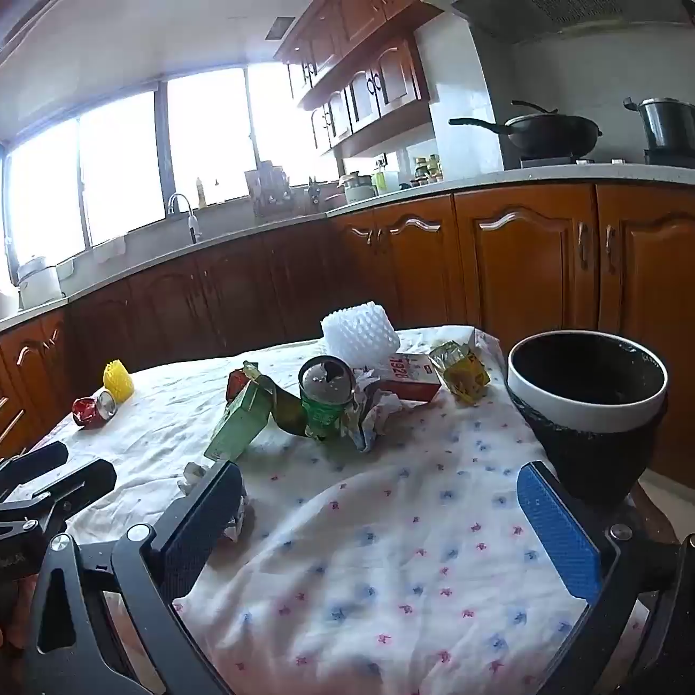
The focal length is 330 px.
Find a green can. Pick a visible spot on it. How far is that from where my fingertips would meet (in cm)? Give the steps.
Where the fingertips would meet: pixel (380, 457), depth ≈ 12.9 cm
Green can: pixel (324, 377), depth ≈ 28.4 cm
Ahead = object depth − fingertip depth = 28.4 − 12.9 = 15.5 cm
Right of the fingertips ≈ -4.7 cm
Down from the fingertips ≈ -2.7 cm
Distance = √(ahead² + right² + down²) = √(15.5² + (-4.7)² + (-2.7)²) = 16.4 cm
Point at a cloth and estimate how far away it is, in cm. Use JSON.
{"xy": [396, 568], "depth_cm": 18.1}
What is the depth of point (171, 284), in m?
1.253
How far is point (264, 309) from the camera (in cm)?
153.5
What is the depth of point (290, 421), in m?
0.289
